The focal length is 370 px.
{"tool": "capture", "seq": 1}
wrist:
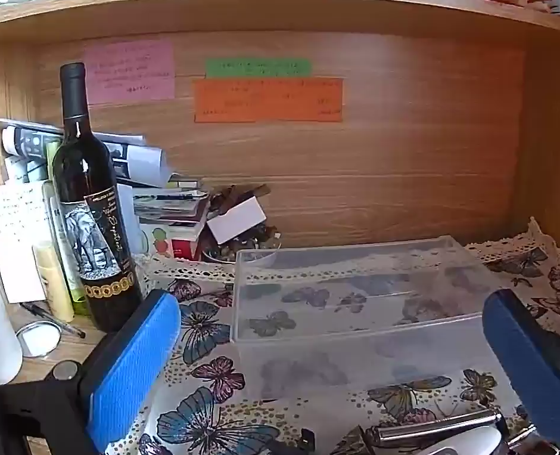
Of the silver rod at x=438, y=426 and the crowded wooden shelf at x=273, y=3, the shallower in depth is the silver rod.
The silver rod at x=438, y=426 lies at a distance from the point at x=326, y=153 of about 39.0 cm.
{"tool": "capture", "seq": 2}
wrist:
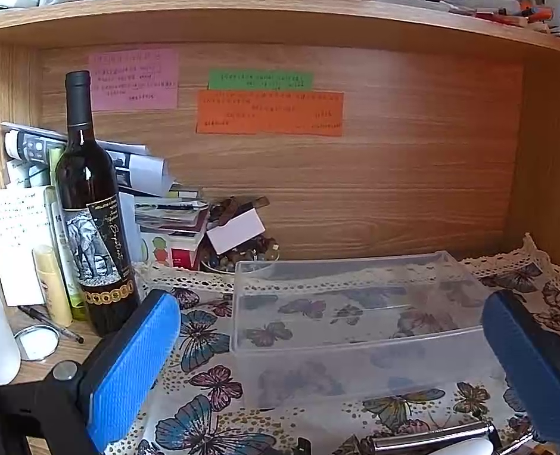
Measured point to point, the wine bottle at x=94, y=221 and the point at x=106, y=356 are 29.3 cm apart.
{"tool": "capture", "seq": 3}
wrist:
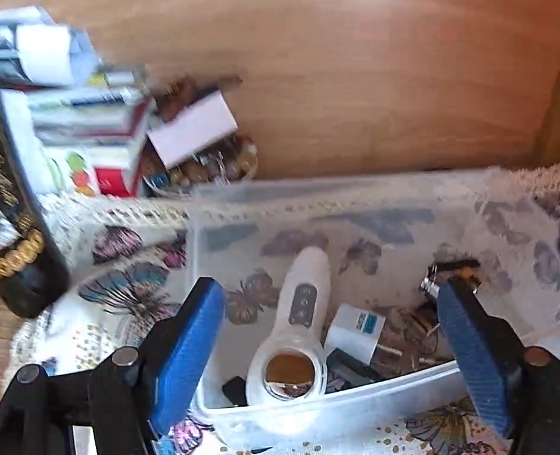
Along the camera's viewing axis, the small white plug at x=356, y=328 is 19.8 cm out.
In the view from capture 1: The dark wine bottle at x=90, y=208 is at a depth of 32.9 cm.
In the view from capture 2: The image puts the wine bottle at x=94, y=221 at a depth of 33.6 cm.
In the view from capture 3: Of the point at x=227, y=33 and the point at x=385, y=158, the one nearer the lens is the point at x=227, y=33.
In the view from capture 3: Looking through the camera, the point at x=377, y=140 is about 40.4 cm away.
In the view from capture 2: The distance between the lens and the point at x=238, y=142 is 50.7 cm.
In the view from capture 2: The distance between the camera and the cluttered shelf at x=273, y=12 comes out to 27.0 cm.
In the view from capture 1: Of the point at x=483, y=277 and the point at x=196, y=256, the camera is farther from the point at x=196, y=256.
